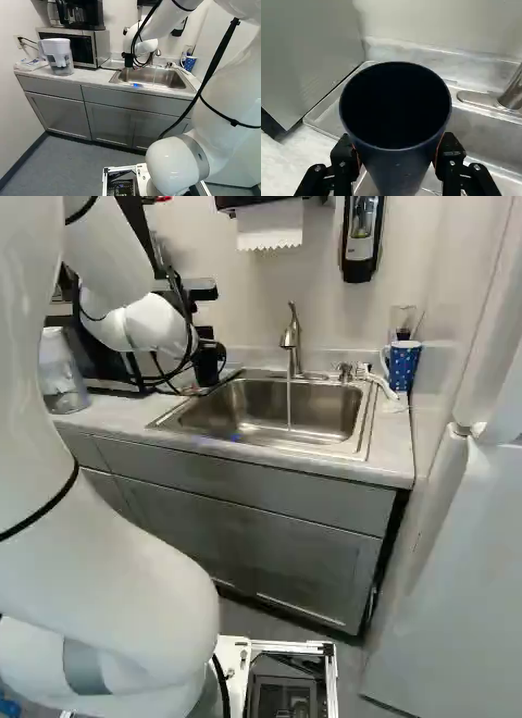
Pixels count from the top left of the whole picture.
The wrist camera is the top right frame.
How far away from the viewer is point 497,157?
0.44 metres

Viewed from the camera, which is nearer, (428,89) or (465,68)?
(428,89)

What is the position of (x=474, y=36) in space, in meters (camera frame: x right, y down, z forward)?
(0.237, -0.176, 0.404)

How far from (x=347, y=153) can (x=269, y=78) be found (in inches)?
10.41

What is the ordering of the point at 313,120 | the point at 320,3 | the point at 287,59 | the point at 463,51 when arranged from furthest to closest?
the point at 463,51 > the point at 313,120 > the point at 320,3 > the point at 287,59

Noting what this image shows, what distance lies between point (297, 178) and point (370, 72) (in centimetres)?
29.9

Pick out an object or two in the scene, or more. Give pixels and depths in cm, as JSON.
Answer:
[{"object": "metal tray", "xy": [331, 113], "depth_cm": 41.1}]

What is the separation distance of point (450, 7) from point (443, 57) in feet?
0.44

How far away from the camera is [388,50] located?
0.52 meters

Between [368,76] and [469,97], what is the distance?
1.237 feet

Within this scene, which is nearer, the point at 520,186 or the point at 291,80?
the point at 291,80

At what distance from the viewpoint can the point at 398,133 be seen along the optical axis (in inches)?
7.28

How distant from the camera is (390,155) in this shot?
0.08 metres

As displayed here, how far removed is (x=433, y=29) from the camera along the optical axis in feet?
1.44

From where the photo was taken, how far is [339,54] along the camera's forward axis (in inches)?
16.89

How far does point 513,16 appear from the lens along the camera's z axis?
13.40 inches

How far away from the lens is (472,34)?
1.323ft

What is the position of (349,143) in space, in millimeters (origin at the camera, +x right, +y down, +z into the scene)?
(-37, 41, 130)
